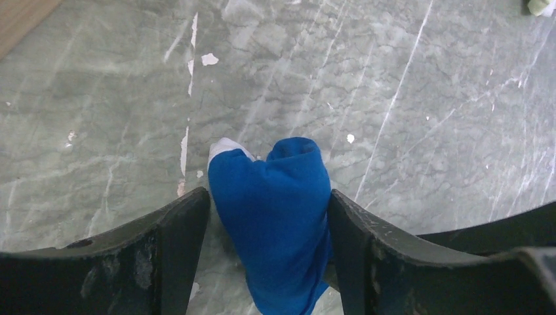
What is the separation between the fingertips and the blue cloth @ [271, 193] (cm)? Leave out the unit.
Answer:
1.8
